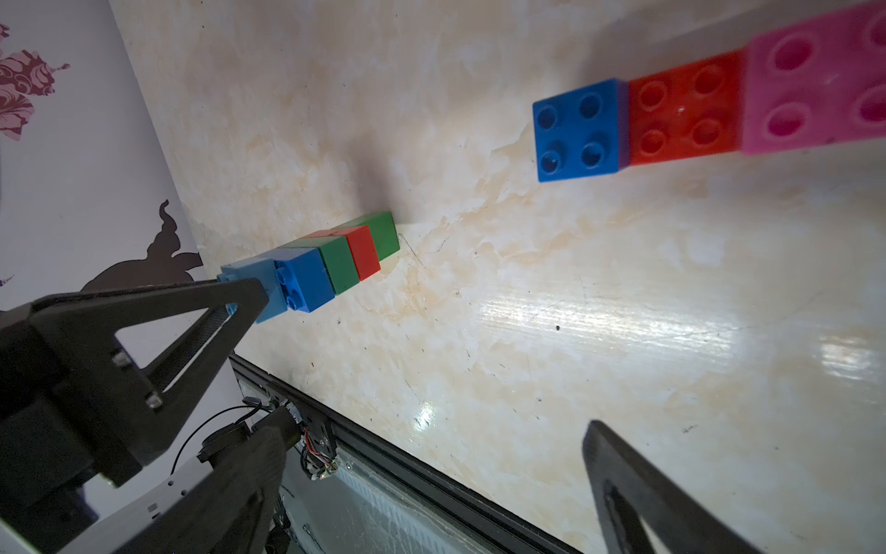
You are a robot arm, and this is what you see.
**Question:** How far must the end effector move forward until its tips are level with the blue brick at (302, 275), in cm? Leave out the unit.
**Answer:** 9.9

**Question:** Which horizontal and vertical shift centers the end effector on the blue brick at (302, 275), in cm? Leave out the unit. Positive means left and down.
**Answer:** +7.8, -0.2

